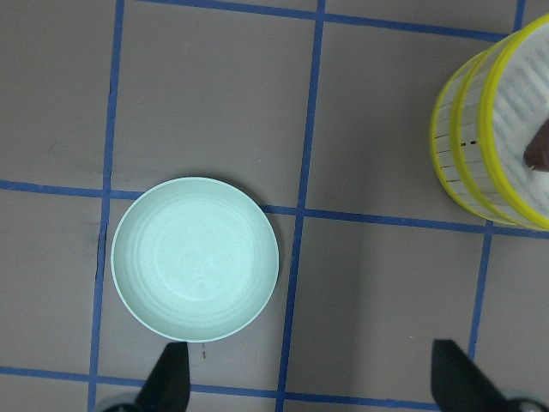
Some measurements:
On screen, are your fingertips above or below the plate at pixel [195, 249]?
Below.
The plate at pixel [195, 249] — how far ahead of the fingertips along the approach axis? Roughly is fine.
13 in.
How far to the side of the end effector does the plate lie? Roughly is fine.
5 in left.
